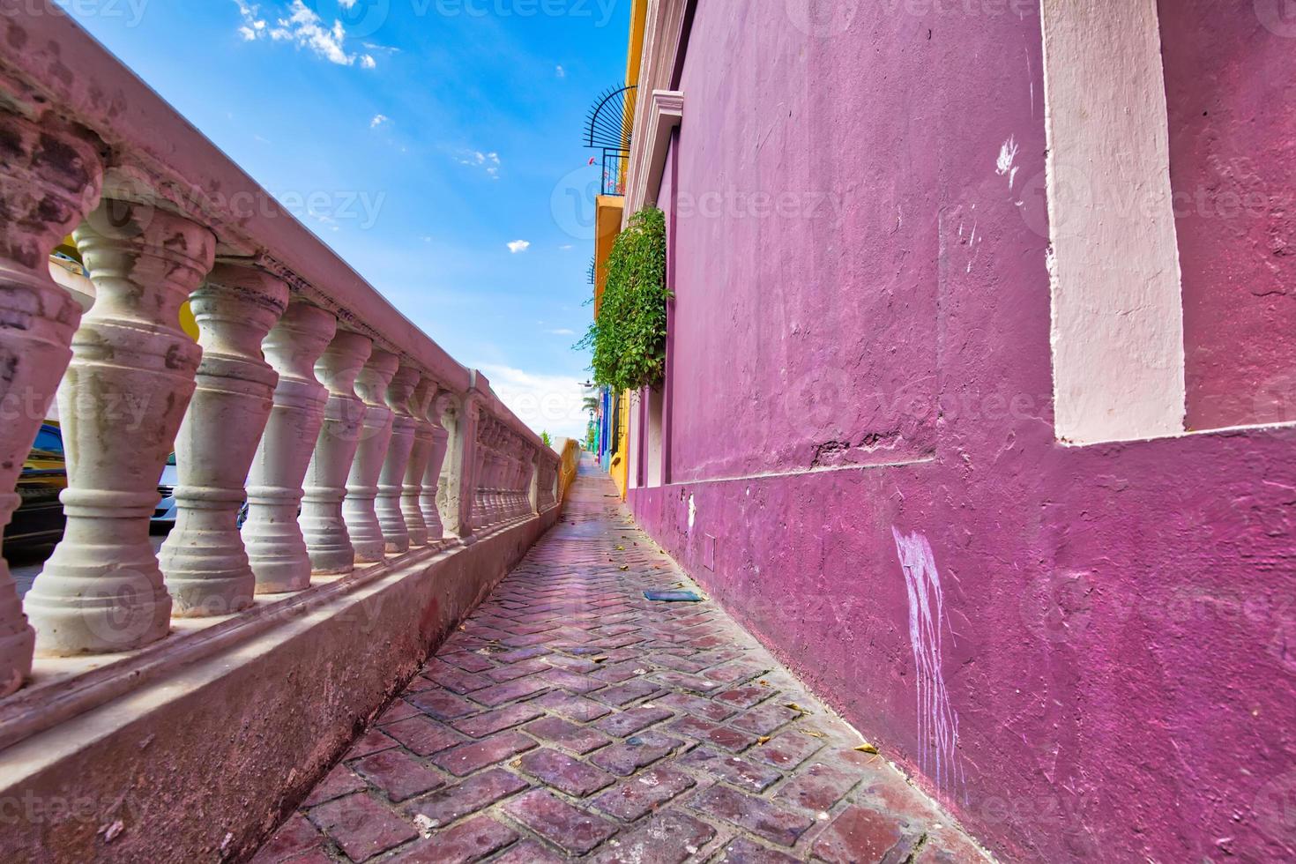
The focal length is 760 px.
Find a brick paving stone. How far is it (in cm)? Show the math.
Location: (466, 797)
Endpoints: (407, 815), (521, 778)
Size in pixels = √((521 − 407)² + (815 − 778)²) = 120 px
True size ≈ 19.0 cm
Depth = focal length × true size ÷ size in pixels = 760 × 19.0 ÷ 120 = 120.3 cm
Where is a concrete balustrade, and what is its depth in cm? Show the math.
Location: (119, 441)
Endpoints: (93, 651), (151, 207)
Size in pixels = √((151 − 93)² + (651 − 207)²) = 448 px
True size ≈ 59.2 cm
Depth = focal length × true size ÷ size in pixels = 760 × 59.2 ÷ 448 = 100.4 cm
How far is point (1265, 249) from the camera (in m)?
1.04
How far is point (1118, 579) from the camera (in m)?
1.02
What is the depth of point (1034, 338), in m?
1.14
